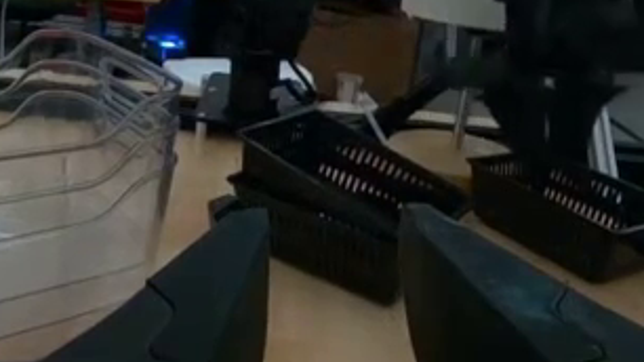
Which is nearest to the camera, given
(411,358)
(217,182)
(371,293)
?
(411,358)

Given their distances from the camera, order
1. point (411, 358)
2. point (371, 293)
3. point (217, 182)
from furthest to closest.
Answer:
1. point (217, 182)
2. point (371, 293)
3. point (411, 358)

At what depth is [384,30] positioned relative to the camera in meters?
2.421

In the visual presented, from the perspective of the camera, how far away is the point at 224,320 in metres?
0.067

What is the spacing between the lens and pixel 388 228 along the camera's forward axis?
0.458 meters

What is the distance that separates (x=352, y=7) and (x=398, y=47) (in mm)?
268

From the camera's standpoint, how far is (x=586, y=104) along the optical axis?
0.495 metres

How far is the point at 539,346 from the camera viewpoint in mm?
67

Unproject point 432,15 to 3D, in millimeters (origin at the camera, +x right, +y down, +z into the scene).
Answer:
(104, -156, 640)

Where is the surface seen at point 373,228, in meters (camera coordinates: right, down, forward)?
(0.033, 0.031, 0.459)

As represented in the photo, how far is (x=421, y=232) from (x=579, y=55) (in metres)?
0.405

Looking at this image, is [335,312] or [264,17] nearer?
[335,312]

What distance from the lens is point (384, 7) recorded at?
259.3 centimetres

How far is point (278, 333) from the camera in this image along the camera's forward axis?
43.7 cm

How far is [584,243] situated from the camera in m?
0.553

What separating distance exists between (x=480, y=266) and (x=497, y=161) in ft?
1.939

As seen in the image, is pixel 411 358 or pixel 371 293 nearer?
pixel 411 358

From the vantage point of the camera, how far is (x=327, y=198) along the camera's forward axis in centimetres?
46.6

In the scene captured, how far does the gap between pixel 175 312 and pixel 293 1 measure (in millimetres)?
655

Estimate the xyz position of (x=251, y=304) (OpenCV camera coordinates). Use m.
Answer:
(-0.009, 0.015, 0.082)

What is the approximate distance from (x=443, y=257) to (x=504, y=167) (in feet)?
1.922

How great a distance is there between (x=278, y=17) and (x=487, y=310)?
64.8 cm
